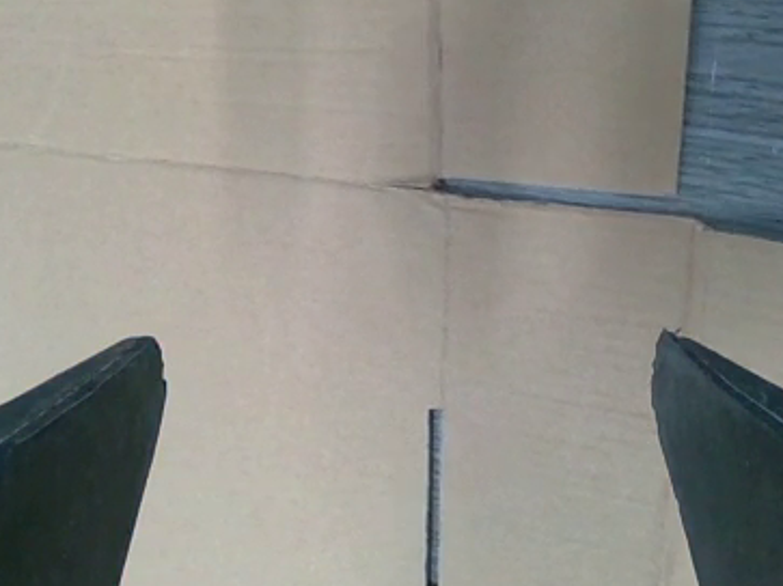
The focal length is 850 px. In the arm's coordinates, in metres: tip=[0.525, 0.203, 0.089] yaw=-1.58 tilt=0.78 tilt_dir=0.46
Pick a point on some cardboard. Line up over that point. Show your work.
Cardboard: pixel (61, 166)
Going straight down, the gripper lands at: (518, 268)
Gap right in the image ≈ -0.153 m
Gap up in the image ≈ 0.020 m
Image right, in the arm's axes = (cos(yaw), sin(yaw)) = (cos(-1.58), sin(-1.58)) = (-0.009, -1.000)
Image up, in the arm's axes = (-sin(yaw), cos(yaw)) = (1.000, -0.009)
Move = gap right · image right + gap up · image up = -0.153 · (-0.009, -1.000) + 0.020 · (1.000, -0.009) = (0.021, 0.153) m
Goal = tip + move = (0.525, 0.203) + (0.021, 0.153) = (0.546, 0.356) m
Length of the move = √(0.021² + 0.153²) = 0.154 m
Lined up before moving (within 0.02 m)? 0.154 ≥ 0.02, so no
